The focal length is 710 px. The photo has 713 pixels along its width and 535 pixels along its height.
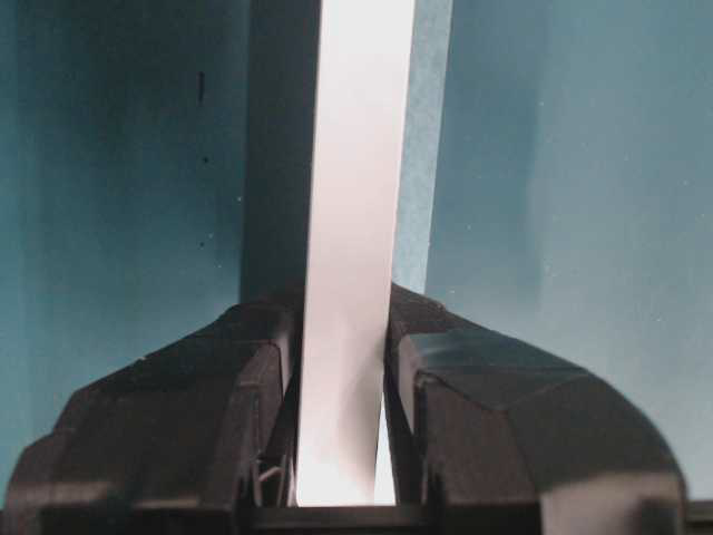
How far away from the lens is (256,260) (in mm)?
164

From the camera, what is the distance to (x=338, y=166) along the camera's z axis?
116 mm

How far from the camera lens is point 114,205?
162 mm

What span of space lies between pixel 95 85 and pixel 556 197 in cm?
10.8

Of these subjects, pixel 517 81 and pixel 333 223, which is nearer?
pixel 333 223

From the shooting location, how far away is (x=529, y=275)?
170mm

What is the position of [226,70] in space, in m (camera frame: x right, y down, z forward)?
(-0.026, -0.042, 0.157)

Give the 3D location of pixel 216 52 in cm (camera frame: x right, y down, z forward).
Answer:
(-2.8, -4.6, 15.6)

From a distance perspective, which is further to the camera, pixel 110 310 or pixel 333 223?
pixel 110 310

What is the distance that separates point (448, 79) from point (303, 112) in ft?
0.112

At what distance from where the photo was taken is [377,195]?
117 mm

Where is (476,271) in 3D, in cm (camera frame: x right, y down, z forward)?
(3.2, 0.2, 17.0)

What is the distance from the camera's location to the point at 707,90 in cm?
16.2

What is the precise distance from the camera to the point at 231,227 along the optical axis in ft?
0.535

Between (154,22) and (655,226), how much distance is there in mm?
125

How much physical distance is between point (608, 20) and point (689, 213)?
0.161ft

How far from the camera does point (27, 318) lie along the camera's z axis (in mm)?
167

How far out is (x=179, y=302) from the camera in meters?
0.167

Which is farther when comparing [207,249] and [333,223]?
[207,249]

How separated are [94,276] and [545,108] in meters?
0.111

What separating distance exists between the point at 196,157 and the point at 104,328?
0.046 meters
